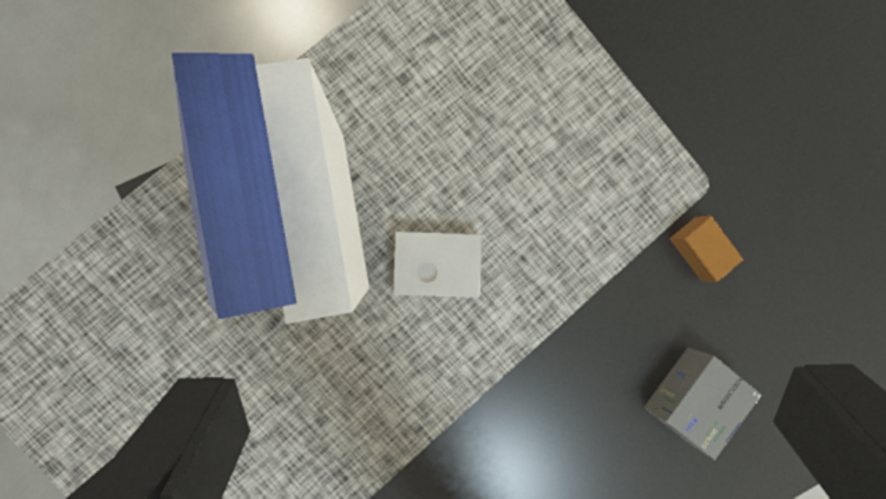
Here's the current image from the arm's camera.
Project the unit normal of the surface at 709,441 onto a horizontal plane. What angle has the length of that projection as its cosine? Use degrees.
89 deg

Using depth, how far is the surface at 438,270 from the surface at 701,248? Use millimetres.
229 mm

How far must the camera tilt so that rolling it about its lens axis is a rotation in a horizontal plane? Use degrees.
6 deg

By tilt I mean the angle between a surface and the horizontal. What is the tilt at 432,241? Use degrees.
0 deg

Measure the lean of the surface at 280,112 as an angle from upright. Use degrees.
90 deg

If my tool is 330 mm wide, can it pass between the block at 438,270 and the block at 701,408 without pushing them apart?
no

